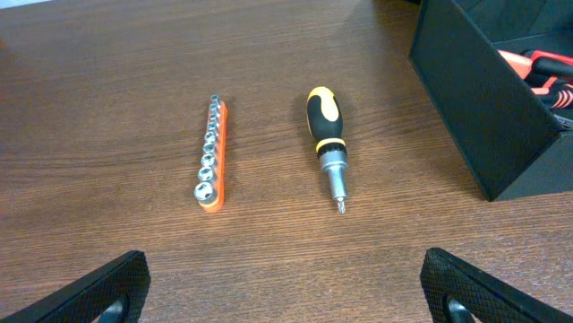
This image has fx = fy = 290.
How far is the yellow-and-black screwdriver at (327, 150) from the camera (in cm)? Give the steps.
Actual size ≈ 2.3 cm
Edge pixels: (317, 152), (345, 147)
Size in pixels = sqrt((345 - 317)^2 + (152 - 147)^2) = 28 px
Distance from the camera = focal length * actual size / size in pixels = 290 * 2.3 / 28 = 23.8 cm
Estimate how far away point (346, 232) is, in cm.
21.7
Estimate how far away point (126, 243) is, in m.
0.23
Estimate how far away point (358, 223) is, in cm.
21.9
